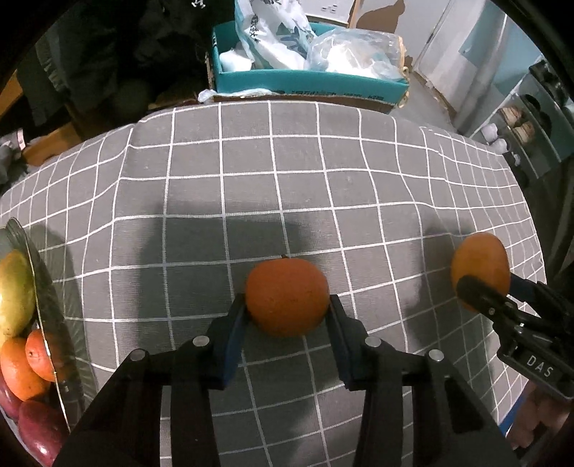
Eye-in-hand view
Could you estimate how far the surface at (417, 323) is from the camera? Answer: 15.1 centimetres.
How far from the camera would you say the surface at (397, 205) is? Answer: 17.2 centimetres.
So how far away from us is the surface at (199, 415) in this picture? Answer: 4.1 centimetres.
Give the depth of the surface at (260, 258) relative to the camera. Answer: 14.2 centimetres.
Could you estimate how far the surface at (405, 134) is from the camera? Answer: 18.0 centimetres.
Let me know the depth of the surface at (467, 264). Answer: 11.8 centimetres.
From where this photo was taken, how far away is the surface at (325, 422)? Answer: 11.2 centimetres.
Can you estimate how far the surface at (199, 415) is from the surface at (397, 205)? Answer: 19.4 centimetres.
